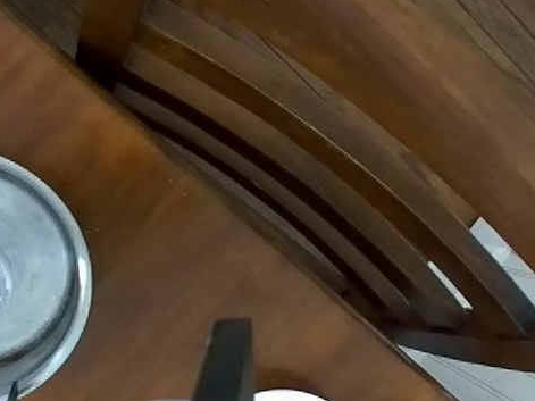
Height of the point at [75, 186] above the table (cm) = 0.0
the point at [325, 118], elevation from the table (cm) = 5.8
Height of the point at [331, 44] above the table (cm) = 14.1
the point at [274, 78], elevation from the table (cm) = 6.1
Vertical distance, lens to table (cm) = 59.3
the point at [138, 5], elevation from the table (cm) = 6.5
